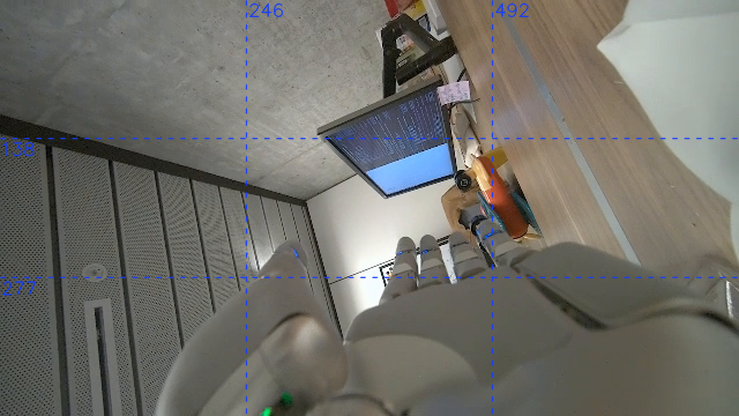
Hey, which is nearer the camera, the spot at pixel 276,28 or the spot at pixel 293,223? the spot at pixel 276,28
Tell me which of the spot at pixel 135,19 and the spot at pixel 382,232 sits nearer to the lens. the spot at pixel 135,19
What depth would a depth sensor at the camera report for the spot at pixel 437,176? roughly 111.8 cm
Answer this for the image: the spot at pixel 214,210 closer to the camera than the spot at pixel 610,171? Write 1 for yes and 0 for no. 0
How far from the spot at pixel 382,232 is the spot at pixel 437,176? roughly 139.8 cm
